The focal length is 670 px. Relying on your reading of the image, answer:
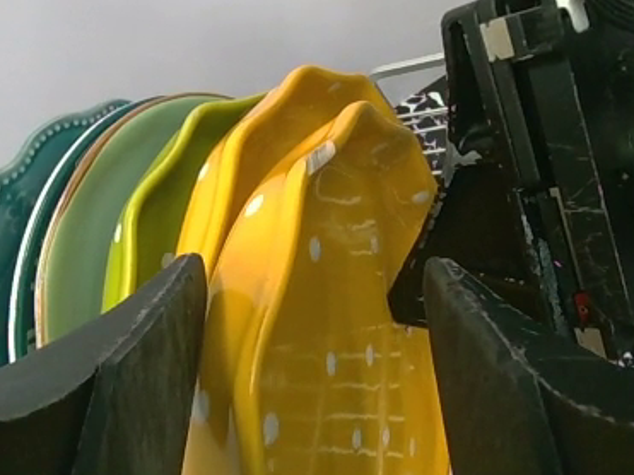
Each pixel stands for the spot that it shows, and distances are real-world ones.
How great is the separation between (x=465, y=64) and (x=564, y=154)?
0.037 m

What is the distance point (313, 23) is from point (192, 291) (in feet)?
1.668

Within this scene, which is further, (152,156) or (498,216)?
(152,156)

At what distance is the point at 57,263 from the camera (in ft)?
0.742

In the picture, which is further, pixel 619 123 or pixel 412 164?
pixel 412 164

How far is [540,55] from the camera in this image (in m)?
0.148

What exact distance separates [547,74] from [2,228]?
21.4 centimetres

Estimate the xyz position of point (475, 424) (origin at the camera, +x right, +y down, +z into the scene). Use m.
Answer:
(0.025, 0.029, 0.106)

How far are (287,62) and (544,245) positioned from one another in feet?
1.585

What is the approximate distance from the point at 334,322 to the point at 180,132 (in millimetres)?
91

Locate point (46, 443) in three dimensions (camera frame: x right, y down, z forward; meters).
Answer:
(-0.025, 0.019, 0.065)

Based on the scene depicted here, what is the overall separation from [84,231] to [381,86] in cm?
48.0

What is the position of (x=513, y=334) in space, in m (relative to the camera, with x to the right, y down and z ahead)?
(0.029, 0.014, 0.098)

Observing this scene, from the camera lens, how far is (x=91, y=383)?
0.080 m

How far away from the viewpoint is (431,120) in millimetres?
668

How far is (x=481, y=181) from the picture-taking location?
18.9 centimetres

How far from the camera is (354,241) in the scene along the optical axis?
22.8 centimetres

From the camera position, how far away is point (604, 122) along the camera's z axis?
0.501ft

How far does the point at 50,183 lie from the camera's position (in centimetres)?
24.2

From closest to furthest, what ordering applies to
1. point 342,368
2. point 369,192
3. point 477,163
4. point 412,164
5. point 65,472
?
point 65,472, point 477,163, point 342,368, point 369,192, point 412,164

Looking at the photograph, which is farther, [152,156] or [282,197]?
[152,156]

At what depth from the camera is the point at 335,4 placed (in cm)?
58.8

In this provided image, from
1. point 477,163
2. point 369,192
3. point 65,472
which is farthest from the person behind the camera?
point 369,192
